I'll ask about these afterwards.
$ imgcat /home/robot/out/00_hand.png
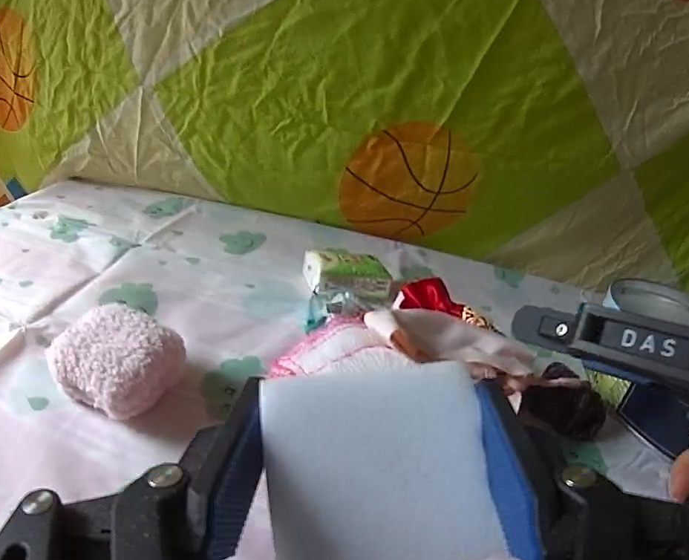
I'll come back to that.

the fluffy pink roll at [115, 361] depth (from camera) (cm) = 21
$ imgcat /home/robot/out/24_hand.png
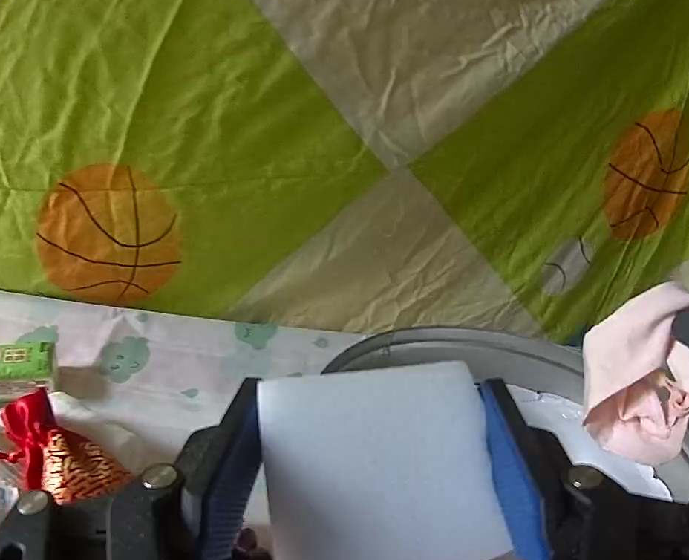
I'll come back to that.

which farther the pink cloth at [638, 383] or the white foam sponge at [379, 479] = pink cloth
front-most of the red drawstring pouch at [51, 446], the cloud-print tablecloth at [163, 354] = red drawstring pouch
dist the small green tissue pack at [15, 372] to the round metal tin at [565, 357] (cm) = 44
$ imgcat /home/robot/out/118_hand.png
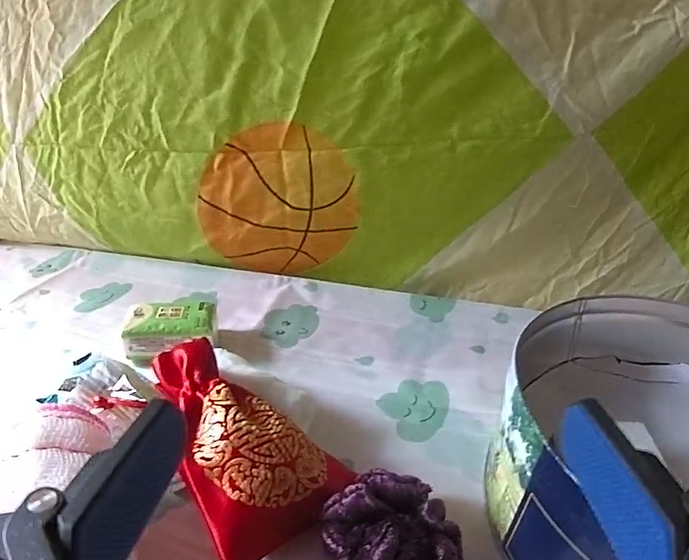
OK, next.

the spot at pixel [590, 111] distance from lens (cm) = 31
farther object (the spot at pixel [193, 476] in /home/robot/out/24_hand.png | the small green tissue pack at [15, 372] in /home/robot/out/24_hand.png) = small green tissue pack at [15, 372] in /home/robot/out/24_hand.png
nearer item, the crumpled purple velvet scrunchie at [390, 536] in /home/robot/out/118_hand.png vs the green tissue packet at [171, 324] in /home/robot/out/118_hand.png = crumpled purple velvet scrunchie
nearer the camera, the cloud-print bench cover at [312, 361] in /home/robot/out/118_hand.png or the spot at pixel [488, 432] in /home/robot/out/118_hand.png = spot at pixel [488, 432] in /home/robot/out/118_hand.png
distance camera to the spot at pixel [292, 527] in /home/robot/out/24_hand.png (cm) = 9
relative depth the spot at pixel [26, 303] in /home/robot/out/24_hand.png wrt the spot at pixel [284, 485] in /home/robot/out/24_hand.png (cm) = 29
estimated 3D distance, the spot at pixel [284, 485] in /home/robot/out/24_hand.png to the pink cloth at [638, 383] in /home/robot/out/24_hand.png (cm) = 19
